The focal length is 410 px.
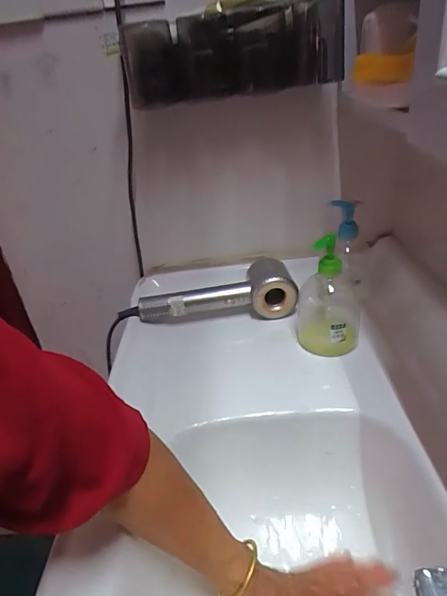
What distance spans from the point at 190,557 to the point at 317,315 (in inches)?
14.08

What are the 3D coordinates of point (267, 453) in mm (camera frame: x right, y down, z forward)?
(55, 194, 515)

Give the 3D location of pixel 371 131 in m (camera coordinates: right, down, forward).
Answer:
(0.192, -0.216, 0.537)

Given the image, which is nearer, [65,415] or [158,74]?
[65,415]

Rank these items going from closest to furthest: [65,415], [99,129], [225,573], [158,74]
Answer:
[65,415]
[225,573]
[158,74]
[99,129]

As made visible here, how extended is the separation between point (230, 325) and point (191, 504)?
34.5 centimetres

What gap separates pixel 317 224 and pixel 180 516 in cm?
53.3

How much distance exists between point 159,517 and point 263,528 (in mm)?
187

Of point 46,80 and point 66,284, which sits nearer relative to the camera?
point 46,80

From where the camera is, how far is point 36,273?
83.8cm

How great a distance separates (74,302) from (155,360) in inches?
10.19

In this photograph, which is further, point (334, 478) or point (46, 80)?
point (46, 80)

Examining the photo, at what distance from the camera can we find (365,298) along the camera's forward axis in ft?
2.306

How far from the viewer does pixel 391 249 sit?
2.376ft

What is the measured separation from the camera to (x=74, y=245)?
80.8 cm

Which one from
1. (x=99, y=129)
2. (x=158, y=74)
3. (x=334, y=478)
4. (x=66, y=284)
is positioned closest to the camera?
(x=334, y=478)

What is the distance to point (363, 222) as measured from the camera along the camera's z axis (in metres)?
0.765

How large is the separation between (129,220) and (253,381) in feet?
1.185

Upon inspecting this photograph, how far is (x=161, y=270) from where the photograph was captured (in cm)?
81.1

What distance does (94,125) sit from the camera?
688 mm

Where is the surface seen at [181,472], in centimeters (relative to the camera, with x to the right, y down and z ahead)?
(-4.0, 16.6, 39.2)

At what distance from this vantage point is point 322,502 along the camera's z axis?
500mm

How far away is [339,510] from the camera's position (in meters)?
0.494
